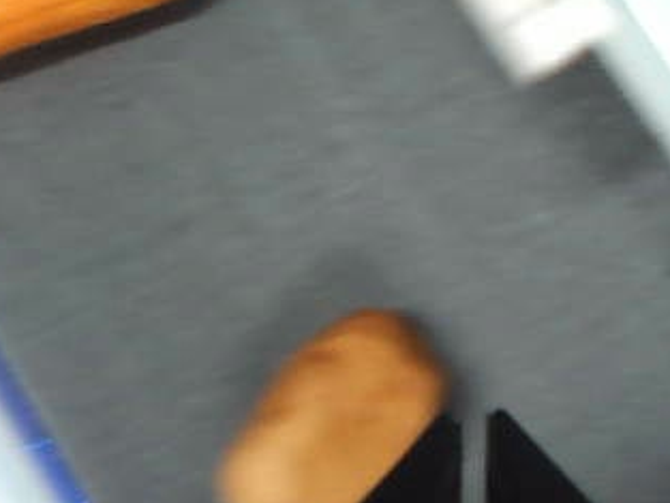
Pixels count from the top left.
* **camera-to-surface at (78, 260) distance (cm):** 39.2
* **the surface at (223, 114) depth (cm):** 41.1
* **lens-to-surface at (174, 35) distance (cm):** 41.8
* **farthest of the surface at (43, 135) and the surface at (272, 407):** surface at (43, 135)
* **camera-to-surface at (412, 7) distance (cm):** 43.1
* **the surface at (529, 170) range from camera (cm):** 41.9
